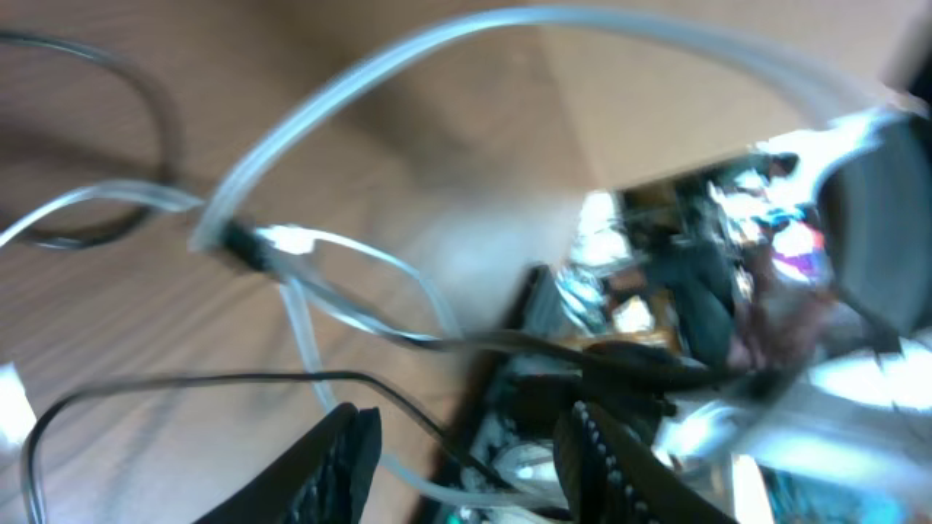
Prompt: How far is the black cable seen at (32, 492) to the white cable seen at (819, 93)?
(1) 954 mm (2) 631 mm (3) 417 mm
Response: (1) 954 mm

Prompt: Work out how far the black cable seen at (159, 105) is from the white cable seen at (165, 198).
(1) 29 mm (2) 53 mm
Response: (2) 53 mm

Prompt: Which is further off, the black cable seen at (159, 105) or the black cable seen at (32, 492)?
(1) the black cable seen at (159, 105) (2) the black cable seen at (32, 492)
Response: (1) the black cable seen at (159, 105)

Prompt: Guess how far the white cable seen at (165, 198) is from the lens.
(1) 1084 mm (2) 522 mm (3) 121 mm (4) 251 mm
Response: (4) 251 mm

